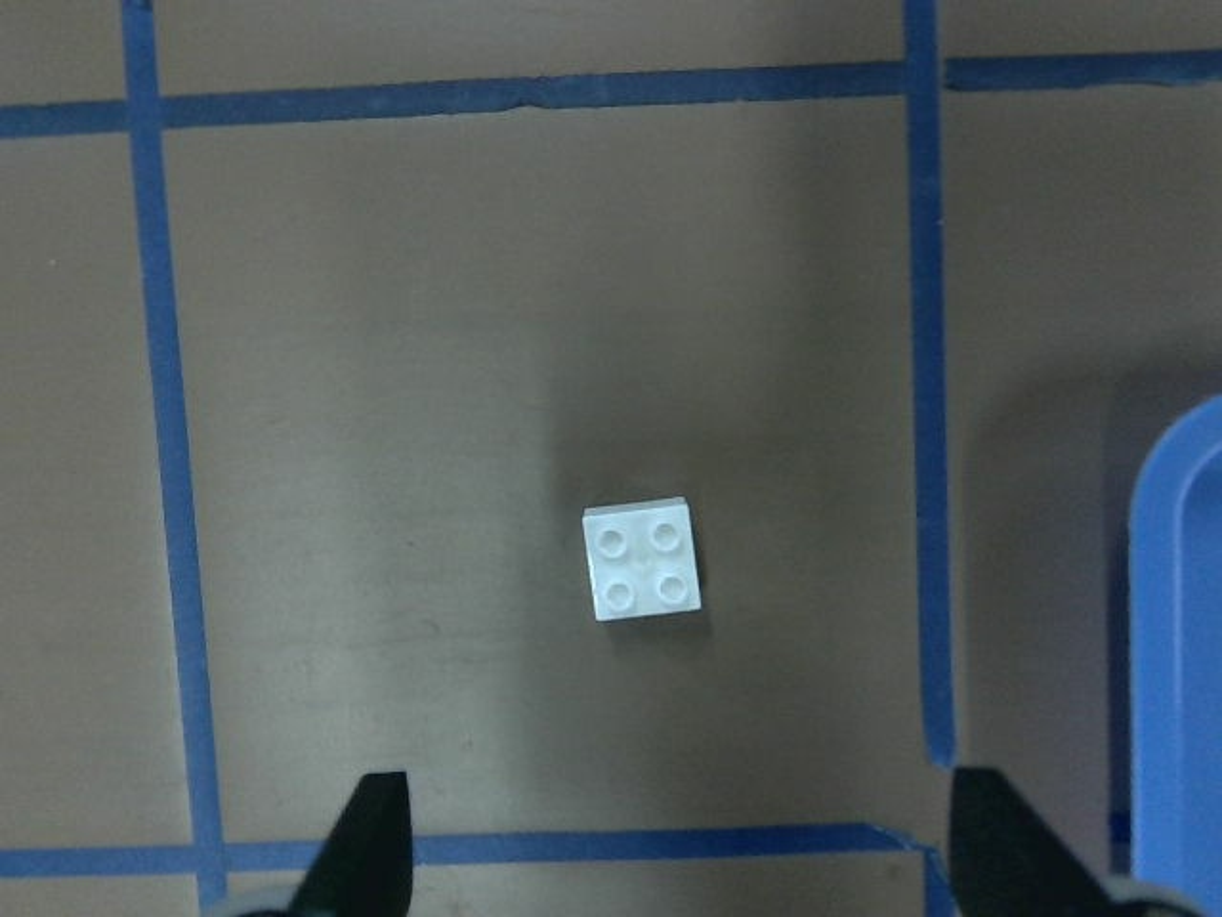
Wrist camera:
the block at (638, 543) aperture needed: 1.3 inches
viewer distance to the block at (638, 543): 10.4 inches
